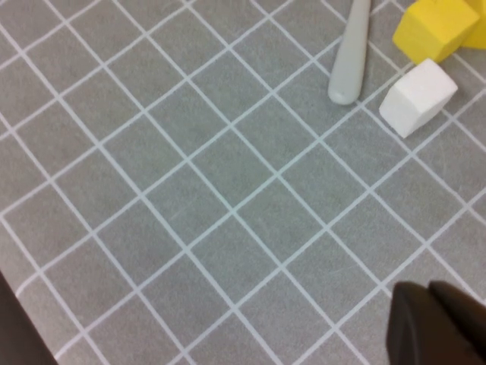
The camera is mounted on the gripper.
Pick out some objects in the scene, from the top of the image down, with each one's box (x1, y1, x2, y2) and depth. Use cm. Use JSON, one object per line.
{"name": "yellow cube", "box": [393, 0, 479, 64], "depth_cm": 29.8}
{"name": "yellow cube", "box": [462, 0, 486, 49], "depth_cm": 32.2}
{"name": "gray plastic spoon", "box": [328, 0, 371, 105], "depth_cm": 31.5}
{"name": "white cube", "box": [379, 59, 457, 138], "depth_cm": 28.3}

